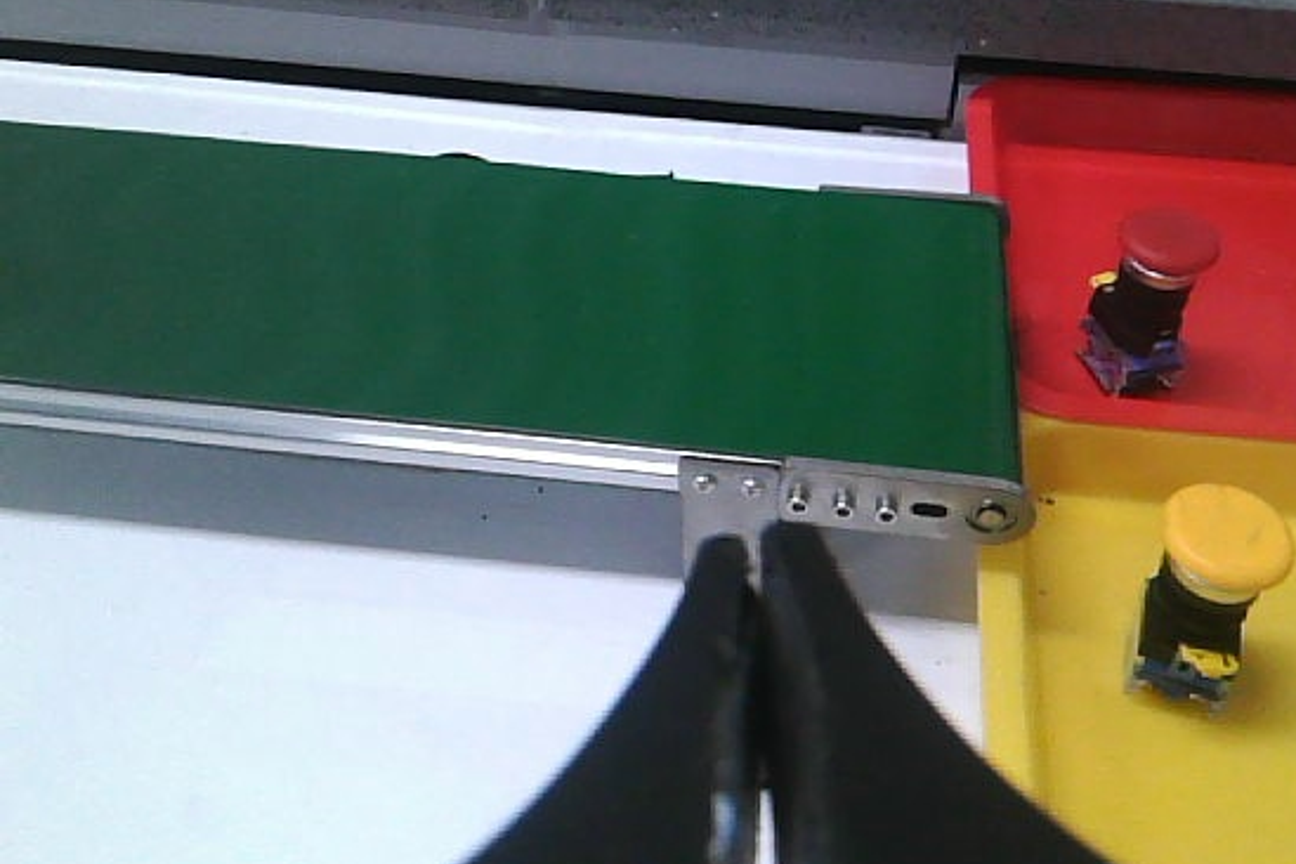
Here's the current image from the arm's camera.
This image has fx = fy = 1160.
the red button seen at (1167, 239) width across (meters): 0.036
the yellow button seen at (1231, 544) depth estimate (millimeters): 341
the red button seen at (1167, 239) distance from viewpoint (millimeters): 445
